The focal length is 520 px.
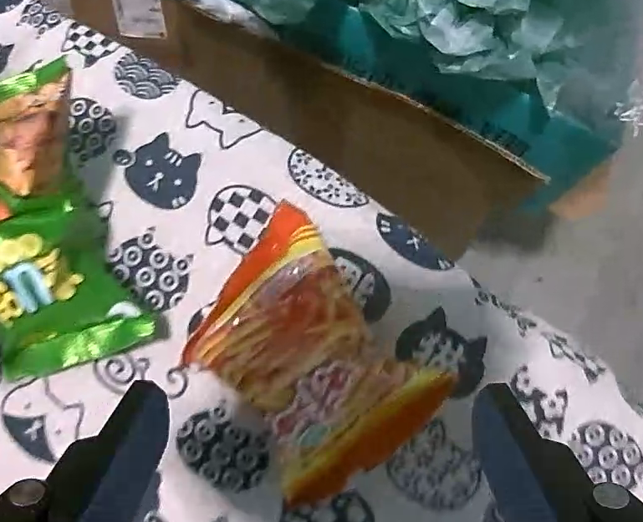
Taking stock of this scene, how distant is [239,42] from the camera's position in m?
0.372

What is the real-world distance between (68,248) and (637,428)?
0.856ft

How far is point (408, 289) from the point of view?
8.55 inches

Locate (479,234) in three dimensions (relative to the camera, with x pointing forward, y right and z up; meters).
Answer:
(0.682, 0.216, 0.037)

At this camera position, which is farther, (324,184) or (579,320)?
(579,320)

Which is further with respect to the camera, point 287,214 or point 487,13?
point 487,13

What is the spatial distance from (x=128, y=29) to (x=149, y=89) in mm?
463

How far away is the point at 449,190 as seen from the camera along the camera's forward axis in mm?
419

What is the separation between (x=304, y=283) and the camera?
0.185m

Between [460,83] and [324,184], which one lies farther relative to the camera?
[460,83]

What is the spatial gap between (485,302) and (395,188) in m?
0.249

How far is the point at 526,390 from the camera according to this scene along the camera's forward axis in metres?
0.208

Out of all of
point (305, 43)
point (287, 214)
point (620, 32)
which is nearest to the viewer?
point (287, 214)

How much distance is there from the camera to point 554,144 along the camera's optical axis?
32.0 cm

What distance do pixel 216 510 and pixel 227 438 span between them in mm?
33

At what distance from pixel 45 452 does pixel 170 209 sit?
0.129 meters

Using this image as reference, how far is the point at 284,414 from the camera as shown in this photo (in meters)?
0.169

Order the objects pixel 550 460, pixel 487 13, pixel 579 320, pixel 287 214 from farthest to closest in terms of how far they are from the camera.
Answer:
pixel 579 320 > pixel 487 13 > pixel 287 214 > pixel 550 460

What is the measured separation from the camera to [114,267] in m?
0.229

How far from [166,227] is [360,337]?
0.367 feet

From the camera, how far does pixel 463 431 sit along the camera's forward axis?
0.675 feet

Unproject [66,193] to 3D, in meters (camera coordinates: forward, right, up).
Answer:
(0.200, -0.109, 0.029)

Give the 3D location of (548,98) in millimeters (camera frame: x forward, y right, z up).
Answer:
(278, 137, 98)
